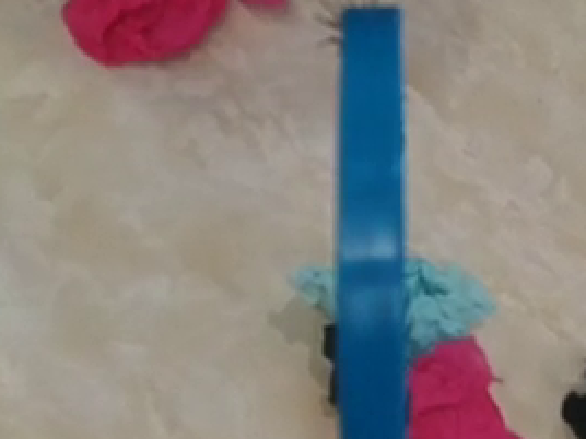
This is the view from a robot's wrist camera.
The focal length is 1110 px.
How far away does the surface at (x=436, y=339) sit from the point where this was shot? Roughly 347 millimetres.
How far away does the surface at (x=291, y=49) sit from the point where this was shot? Roughly 411 millimetres.
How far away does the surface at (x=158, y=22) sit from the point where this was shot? Roughly 371 millimetres.
